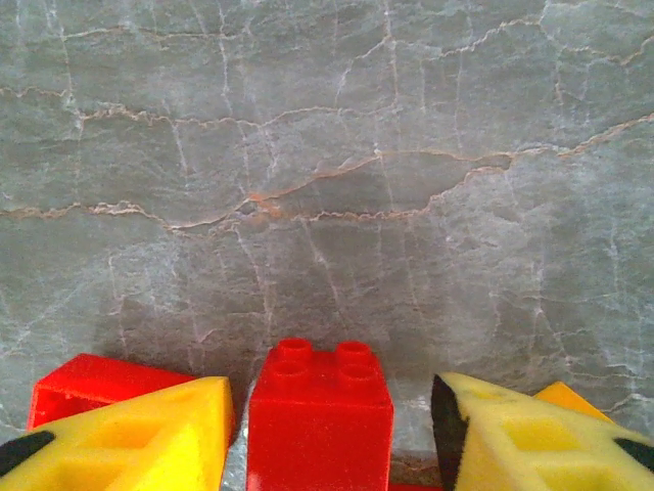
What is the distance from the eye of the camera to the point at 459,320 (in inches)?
4.57

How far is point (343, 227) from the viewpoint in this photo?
11.4 cm

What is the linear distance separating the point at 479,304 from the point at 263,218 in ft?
0.22

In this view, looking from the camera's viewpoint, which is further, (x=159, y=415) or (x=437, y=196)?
(x=437, y=196)

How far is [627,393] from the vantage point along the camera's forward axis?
117mm

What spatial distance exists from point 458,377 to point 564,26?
0.10m

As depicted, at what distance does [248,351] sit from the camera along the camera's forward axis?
118 millimetres

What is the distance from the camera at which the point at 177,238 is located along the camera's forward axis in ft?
0.38

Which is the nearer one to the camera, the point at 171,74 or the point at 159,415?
the point at 159,415

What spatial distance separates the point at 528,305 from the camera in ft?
0.38

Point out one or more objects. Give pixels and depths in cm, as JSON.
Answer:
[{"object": "red brick", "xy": [319, 419], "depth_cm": 8.5}, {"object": "table", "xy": [327, 153], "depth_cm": 11.2}]

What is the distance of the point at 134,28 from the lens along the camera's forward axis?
0.359 feet

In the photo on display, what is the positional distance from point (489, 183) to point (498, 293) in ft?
0.10

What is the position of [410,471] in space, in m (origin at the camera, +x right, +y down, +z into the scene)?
(0.027, 0.068, 0.121)

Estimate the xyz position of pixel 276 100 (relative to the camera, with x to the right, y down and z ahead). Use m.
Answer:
(-0.013, -0.040, 0.111)

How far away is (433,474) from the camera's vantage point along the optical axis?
121 mm

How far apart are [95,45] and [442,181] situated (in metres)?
0.10
